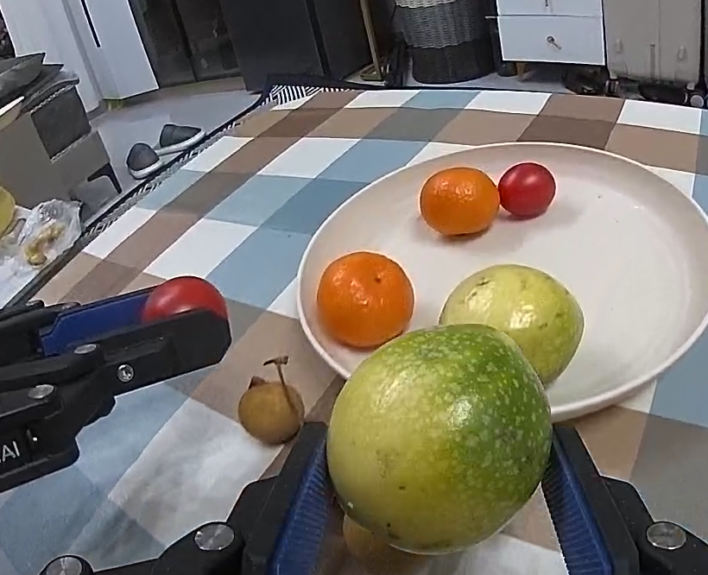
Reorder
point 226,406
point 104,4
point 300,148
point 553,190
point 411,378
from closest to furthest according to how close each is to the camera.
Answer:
1. point 411,378
2. point 226,406
3. point 553,190
4. point 300,148
5. point 104,4

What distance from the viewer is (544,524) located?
157mm

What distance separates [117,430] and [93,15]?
4.031 meters

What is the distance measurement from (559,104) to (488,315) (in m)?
0.315

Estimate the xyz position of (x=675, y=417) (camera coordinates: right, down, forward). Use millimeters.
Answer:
(121, 50, 170)

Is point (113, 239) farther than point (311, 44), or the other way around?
point (311, 44)

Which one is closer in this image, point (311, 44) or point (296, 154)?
point (296, 154)

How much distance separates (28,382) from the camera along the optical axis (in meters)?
0.111

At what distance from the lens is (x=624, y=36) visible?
151.0 centimetres

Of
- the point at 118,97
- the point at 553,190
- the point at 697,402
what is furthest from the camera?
the point at 118,97

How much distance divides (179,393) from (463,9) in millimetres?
2036

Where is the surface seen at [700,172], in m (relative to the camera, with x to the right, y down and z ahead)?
(0.222, -0.078, 0.285)

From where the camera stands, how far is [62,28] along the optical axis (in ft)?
10.192

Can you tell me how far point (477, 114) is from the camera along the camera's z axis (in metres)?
0.429

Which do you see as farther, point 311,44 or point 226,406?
point 311,44

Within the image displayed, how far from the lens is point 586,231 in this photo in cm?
26.4

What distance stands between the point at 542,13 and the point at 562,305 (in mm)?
1852

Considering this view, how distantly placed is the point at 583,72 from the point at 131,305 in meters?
1.987

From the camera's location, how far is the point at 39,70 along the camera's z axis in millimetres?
1490

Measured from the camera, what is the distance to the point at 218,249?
0.359 metres

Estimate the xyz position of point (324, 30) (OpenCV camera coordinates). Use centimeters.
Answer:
(-17.0, -116.7, 222.3)

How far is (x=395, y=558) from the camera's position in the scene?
163 millimetres

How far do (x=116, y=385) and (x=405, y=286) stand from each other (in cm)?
13.5
